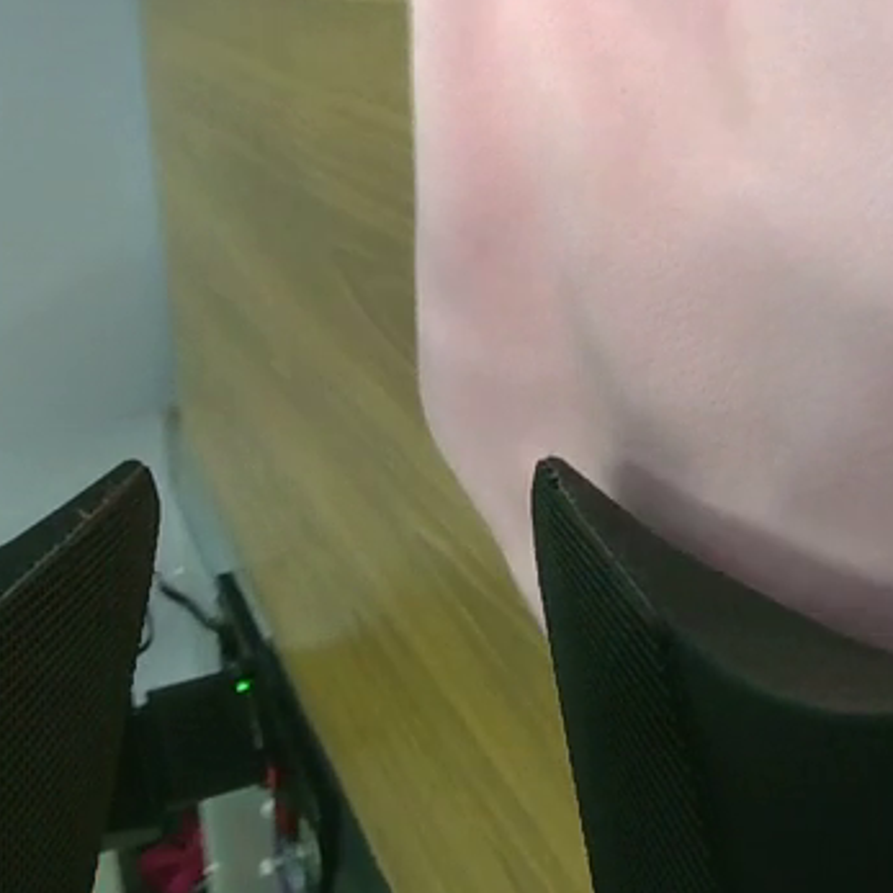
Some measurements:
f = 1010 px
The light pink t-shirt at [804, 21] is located 86 millimetres from the end effector's fingertips.
